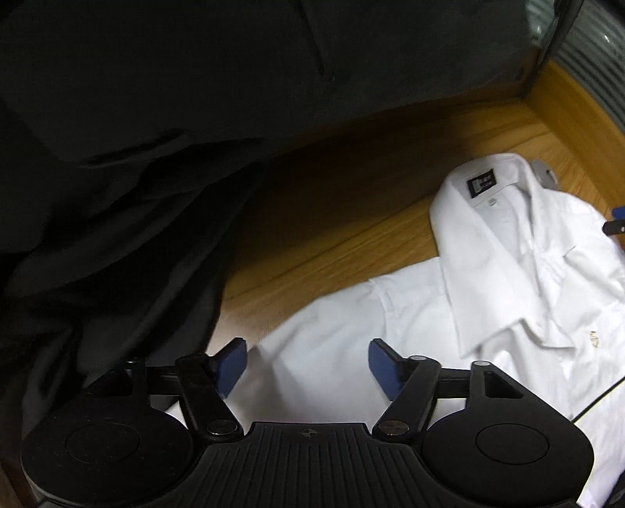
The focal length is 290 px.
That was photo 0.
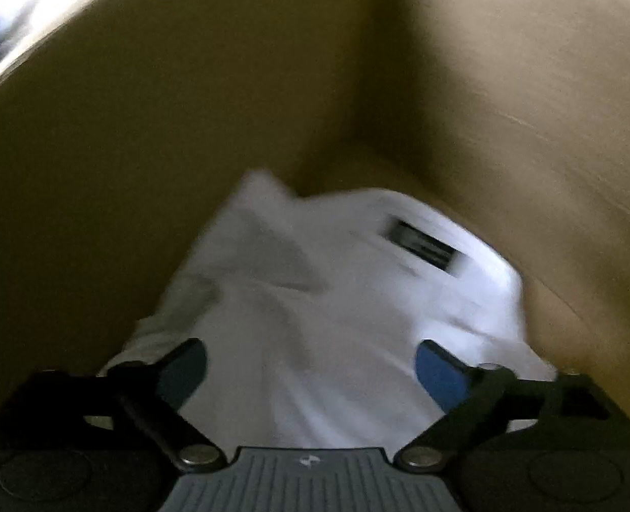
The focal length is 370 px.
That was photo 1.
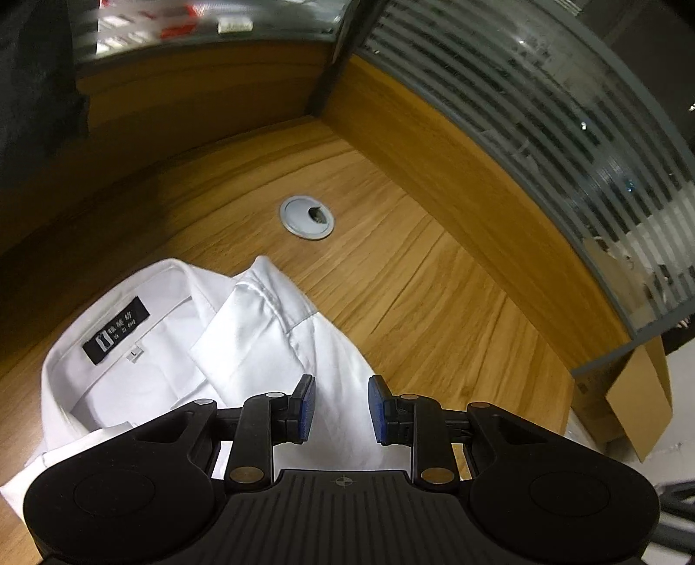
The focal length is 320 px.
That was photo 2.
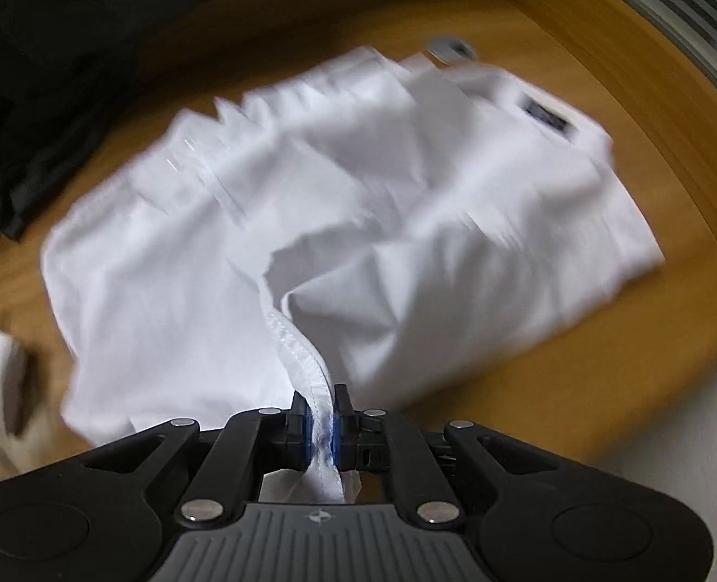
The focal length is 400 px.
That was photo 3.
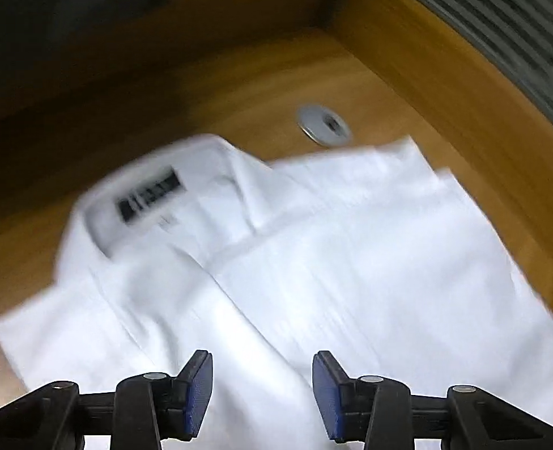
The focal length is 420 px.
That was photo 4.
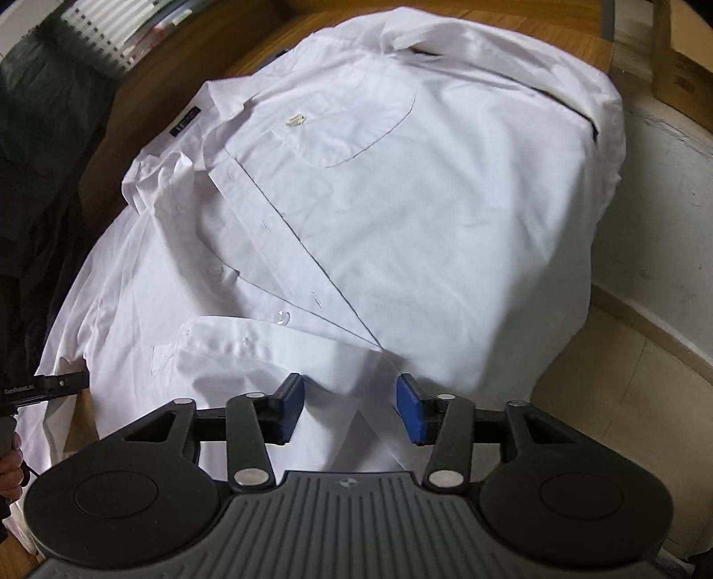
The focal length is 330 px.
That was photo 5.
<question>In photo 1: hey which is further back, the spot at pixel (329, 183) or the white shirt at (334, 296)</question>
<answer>the spot at pixel (329, 183)</answer>
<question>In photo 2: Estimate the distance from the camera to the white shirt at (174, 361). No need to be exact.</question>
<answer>approx. 8 inches</answer>
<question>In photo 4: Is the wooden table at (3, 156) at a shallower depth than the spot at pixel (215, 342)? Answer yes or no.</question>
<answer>no</answer>
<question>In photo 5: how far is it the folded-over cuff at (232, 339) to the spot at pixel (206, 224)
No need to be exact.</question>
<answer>approx. 7 inches</answer>
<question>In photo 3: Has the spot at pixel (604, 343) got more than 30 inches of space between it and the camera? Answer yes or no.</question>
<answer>no</answer>
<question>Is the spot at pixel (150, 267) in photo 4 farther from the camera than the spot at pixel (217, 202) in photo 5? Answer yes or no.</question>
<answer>no</answer>
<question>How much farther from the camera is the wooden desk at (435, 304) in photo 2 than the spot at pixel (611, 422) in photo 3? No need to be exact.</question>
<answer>4 inches</answer>
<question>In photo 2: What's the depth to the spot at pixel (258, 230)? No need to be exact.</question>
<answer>approx. 12 inches</answer>
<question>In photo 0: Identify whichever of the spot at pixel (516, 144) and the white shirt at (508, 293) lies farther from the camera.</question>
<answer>the spot at pixel (516, 144)</answer>
